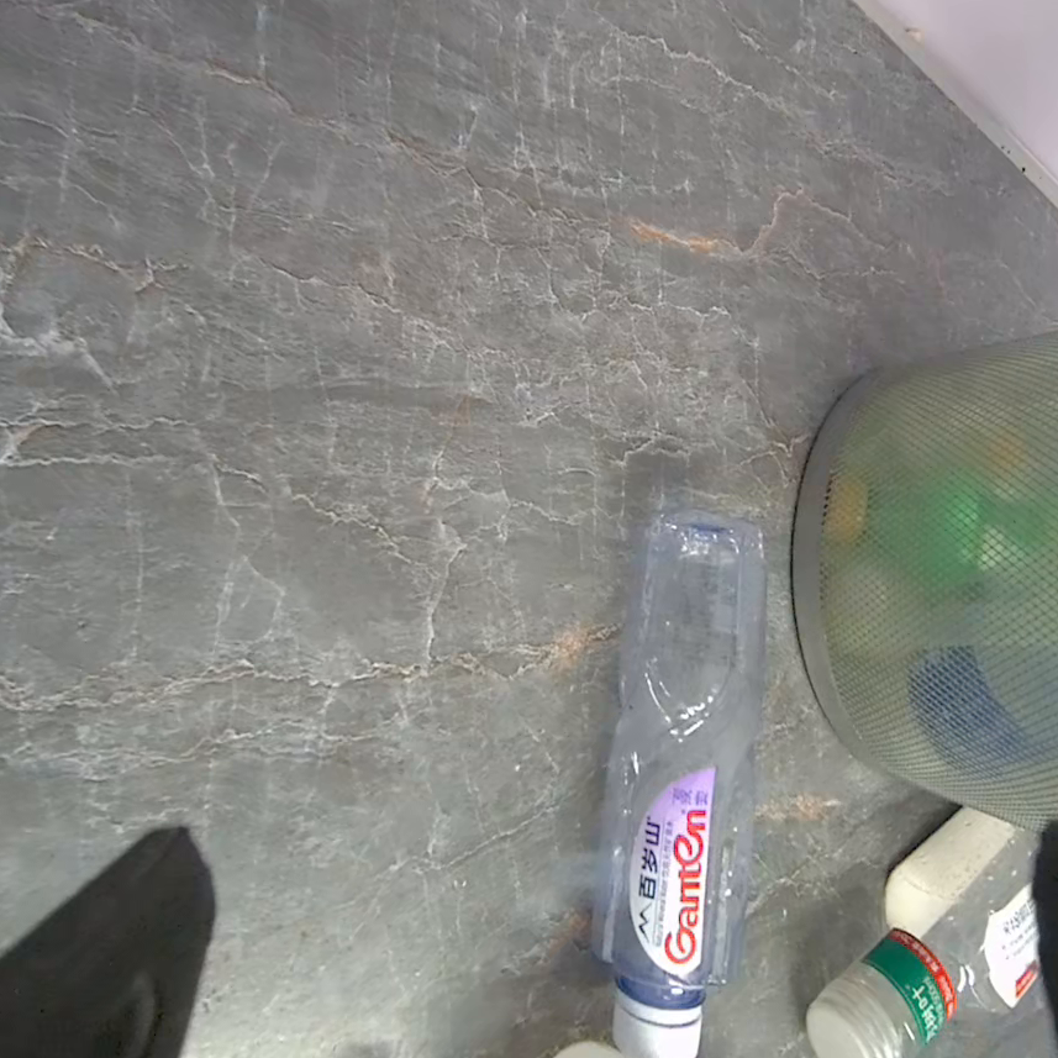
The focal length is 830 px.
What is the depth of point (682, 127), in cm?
38.9
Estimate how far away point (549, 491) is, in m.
0.330
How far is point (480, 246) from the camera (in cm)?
31.9
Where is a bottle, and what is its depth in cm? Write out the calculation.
Position in the image: (675, 896)
Edge pixels: (608, 784), (755, 797)
Span in the image = √((755 - 608)² + (797 - 784)²) = 148 px
Actual span ≈ 5.5 cm
Distance from the camera = focal length · actual span / span in the image = 830 · 5.5 / 148 = 30.8 cm
